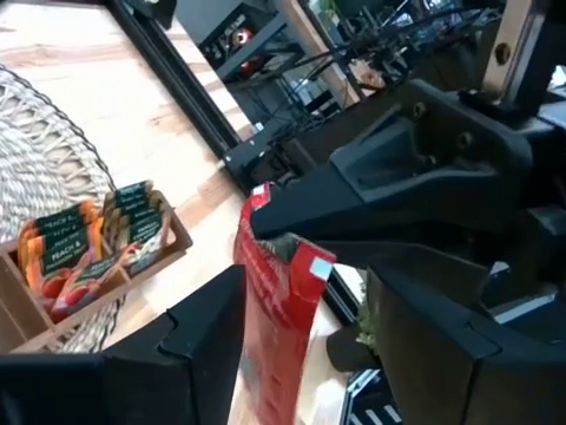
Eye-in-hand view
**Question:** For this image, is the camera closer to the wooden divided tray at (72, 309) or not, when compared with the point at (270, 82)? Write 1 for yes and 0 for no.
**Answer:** 1

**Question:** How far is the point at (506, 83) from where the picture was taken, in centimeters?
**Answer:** ~12.0 cm

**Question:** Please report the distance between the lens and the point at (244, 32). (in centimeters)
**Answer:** ~232.0 cm

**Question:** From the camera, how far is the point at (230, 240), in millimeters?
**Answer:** ~570 mm

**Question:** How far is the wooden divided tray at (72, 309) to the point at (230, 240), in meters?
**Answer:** ~0.289 m

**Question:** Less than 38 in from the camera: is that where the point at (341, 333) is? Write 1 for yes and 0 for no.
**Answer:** 1

